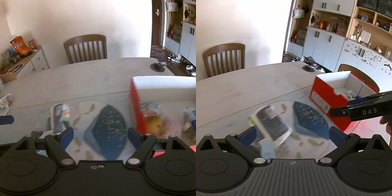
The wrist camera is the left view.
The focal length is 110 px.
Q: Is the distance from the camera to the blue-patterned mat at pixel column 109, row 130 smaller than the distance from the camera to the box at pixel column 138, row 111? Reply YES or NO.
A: NO
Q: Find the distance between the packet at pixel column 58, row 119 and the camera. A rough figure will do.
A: 286 millimetres
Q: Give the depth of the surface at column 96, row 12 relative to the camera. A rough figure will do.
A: 903 millimetres
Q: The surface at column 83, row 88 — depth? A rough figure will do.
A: 459 millimetres
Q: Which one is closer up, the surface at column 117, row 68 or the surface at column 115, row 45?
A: the surface at column 117, row 68
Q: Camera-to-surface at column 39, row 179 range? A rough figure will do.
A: 37 millimetres
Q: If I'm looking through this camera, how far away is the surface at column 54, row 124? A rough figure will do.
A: 293 millimetres
